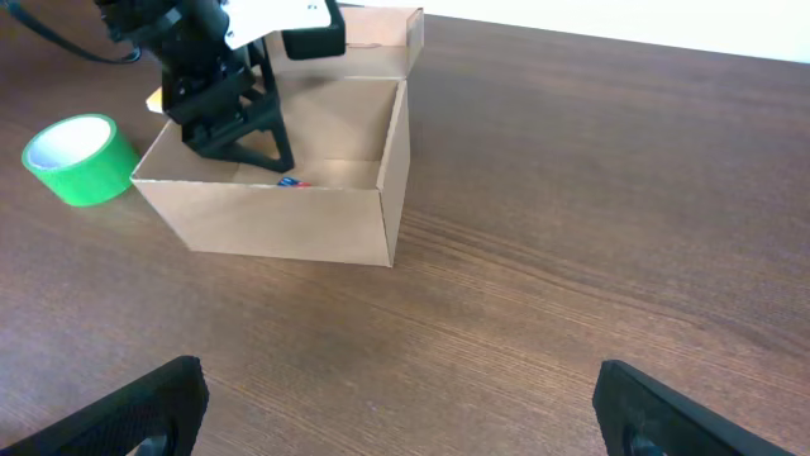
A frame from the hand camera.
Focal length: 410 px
> how far till the fingertips are even with the green tape
Estimated 0.316 m.
> For alignment with the green tape, would you move the gripper left or right?
Left, judging by the image.
